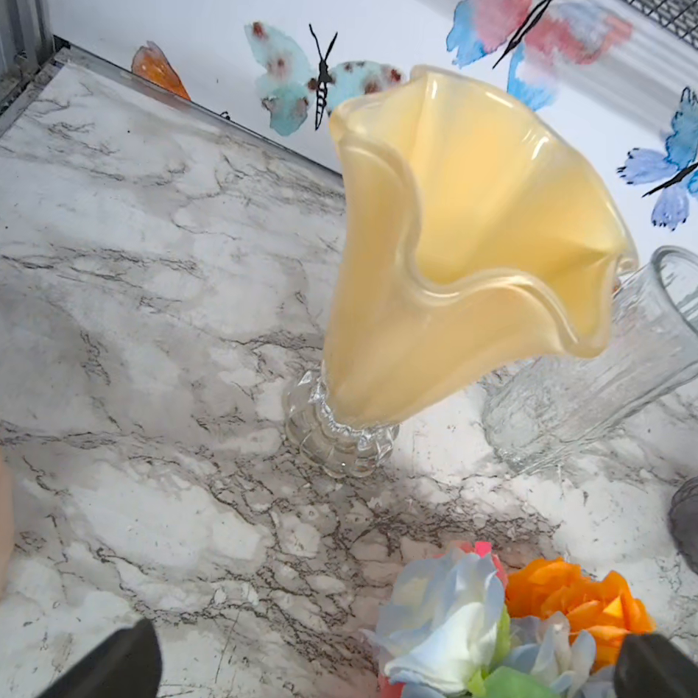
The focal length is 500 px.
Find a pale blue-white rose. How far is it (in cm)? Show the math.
Location: (435, 630)
Opposite edges: (383, 605), (497, 631)
Size in pixels = √((497 − 383)² + (631 − 605)²) = 117 px
True size ≈ 5.2 cm
Distance from the camera = focal length × true size / size in pixels = 500 × 5.2 / 117 = 22.2 cm
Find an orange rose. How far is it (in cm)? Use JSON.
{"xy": [548, 587], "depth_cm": 32.7}
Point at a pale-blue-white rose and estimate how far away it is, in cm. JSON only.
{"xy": [543, 654], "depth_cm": 24.2}
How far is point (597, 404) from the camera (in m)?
0.344
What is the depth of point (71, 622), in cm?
26.5
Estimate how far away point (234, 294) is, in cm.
39.6
